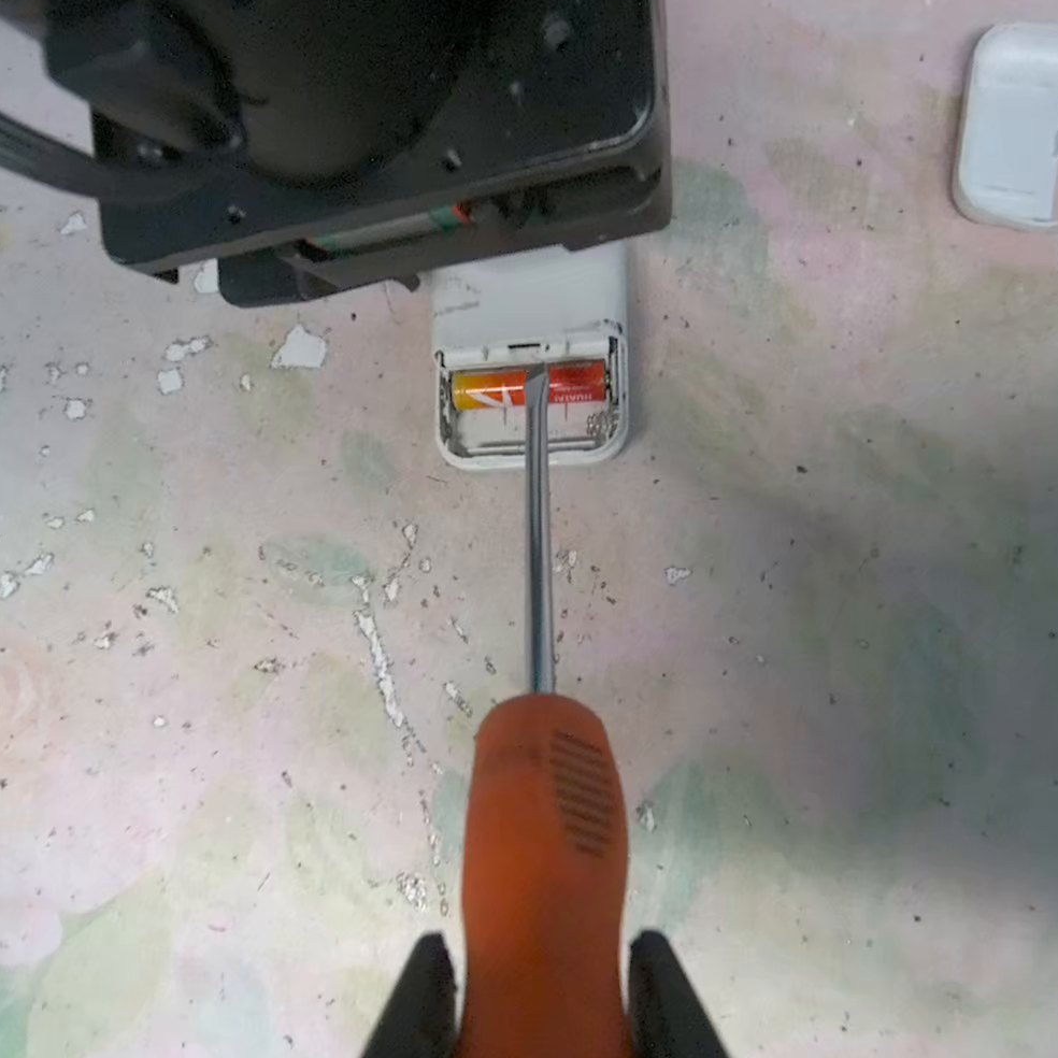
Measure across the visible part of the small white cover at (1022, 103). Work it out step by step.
True size ≈ 5.6 cm
Opposite edges: (1006, 225), (1034, 23)
Apparent size = √((1034 − 1006)² + (225 − 23)²) = 204 px
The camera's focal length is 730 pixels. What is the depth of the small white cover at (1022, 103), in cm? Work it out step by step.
Distance from the camera = focal length × true size / apparent size = 730 × 5.6 / 204 = 20.0 cm
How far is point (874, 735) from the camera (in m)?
0.196
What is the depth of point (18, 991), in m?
0.207
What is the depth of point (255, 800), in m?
0.207
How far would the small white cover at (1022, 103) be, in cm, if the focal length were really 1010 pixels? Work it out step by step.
Distance from the camera = focal length × true size / apparent size = 1010 × 5.6 / 204 = 27.7 cm
